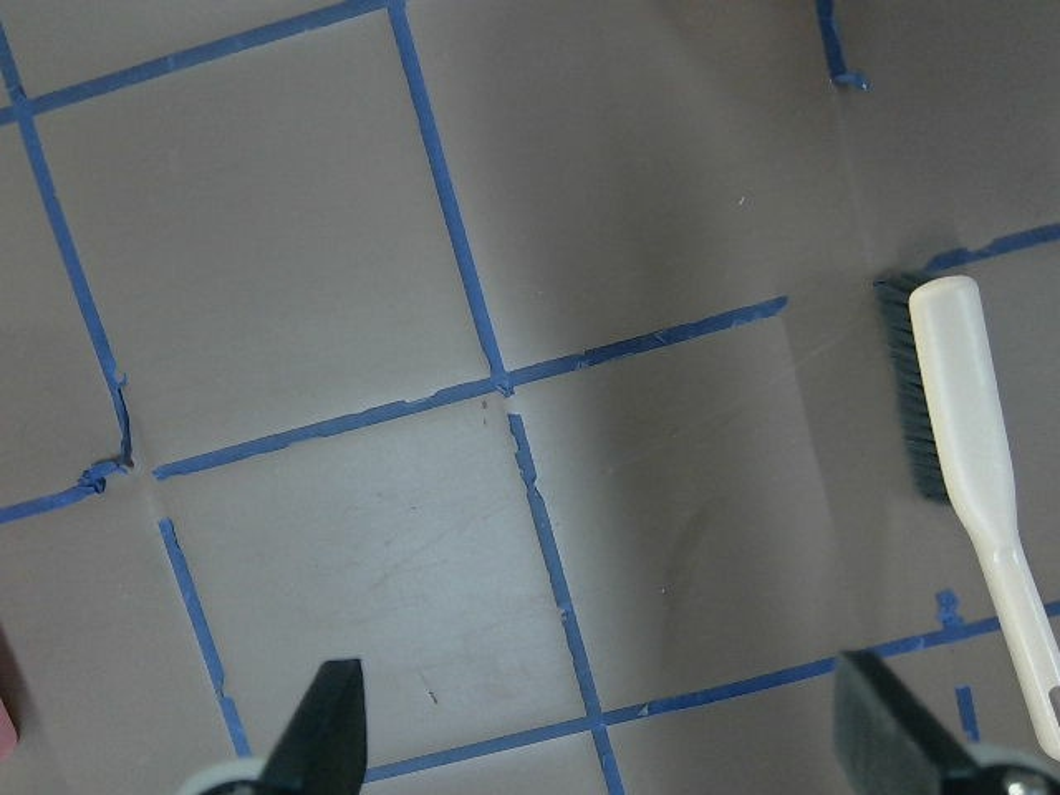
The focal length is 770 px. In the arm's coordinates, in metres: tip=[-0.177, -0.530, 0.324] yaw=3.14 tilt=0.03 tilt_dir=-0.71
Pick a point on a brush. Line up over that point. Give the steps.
Brush: at (936, 327)
Going straight down, the gripper lands at: (569, 440)
Error right in the picture ~ 0.202 m
Error up in the picture ~ 0.068 m
Picture right, in the arm's axes = (cos(yaw), sin(yaw)) = (cos(3.14), sin(3.14)) = (-1.000, 0.002)
Picture up, in the arm's axes = (-sin(yaw), cos(yaw)) = (-0.002, -1.000)
Move = error right * picture right + error up * picture up = 0.202 * (-1.000, 0.002) + 0.068 * (-0.002, -1.000) = (-0.202, -0.068) m
New position = tip + move = (-0.177, -0.530) + (-0.202, -0.068) = (-0.379, -0.598) m
Length of the move = sqrt((-0.202)**2 + (-0.068)**2) = 0.213 m
Lined up before the move (within 0.02 m)? 0.213 >= 0.02, so no
